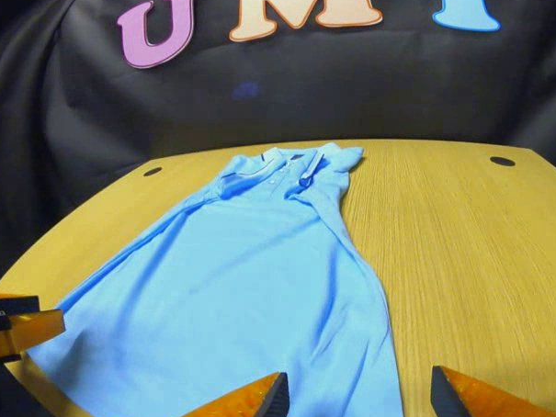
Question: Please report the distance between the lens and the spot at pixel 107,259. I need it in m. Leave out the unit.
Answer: 0.402

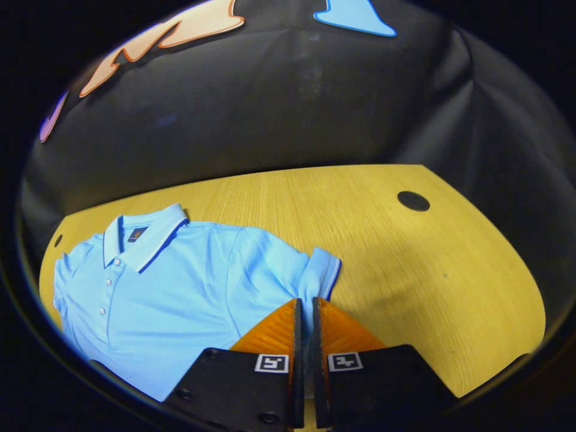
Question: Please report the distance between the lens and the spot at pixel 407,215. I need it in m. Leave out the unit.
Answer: 0.212

